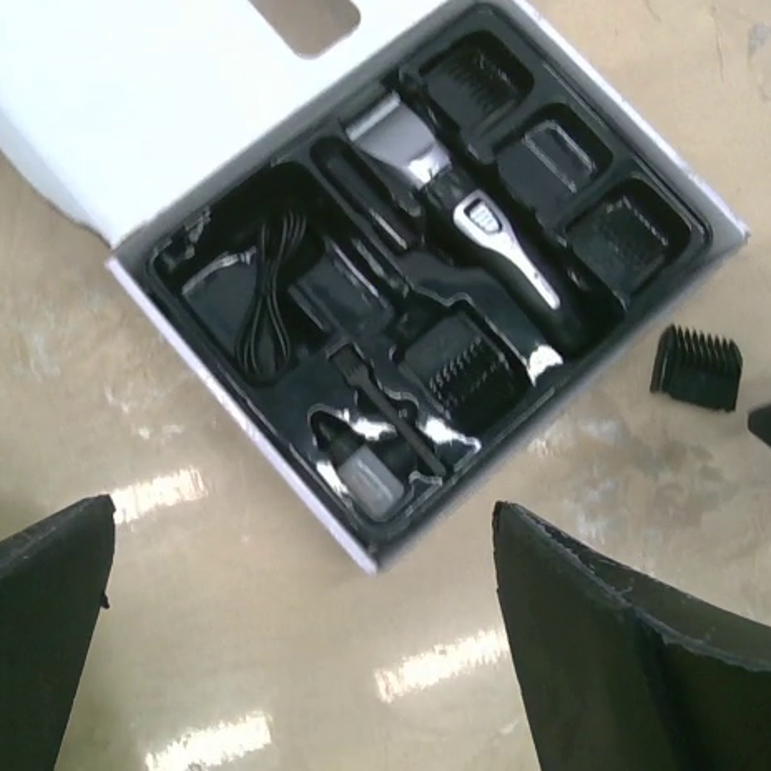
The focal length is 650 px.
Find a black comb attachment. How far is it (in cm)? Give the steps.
Pixel: (697, 364)
Edge pixels: (657, 358), (740, 379)
Size in the image = √((740 − 657)² + (379 − 358)²) = 86 px
Physical size ≈ 5.1 cm
Depth = focal length × physical size / size in the image = 650 × 5.1 / 86 = 38.5 cm
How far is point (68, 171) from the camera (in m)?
0.33
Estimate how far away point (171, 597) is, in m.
0.36
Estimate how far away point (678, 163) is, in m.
0.35
